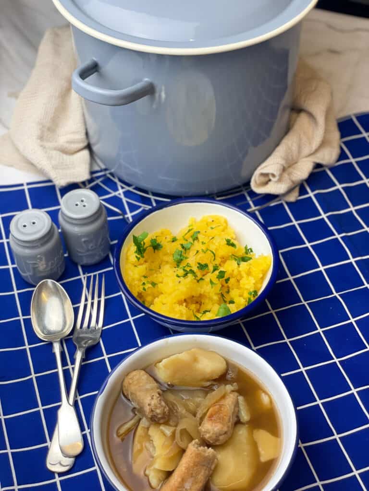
How far is the silver fork seen at (81, 346) to the beige kitchen towel seen at (302, 138)? A rough figure will do.
About 32cm.
Q: distance between the gray pepper shaker seen at (36, 246) and the mashed yellow turnip seen at (194, 271)? A rough figure will do.
About 14cm.
How far away from the viewer does the gray pepper shaker seen at (36, 246) sit? A rough figure will do.
About 82cm.
is the beige kitchen towel seen at (302, 138) further away than 200cm from cam
Return a boolean.
False
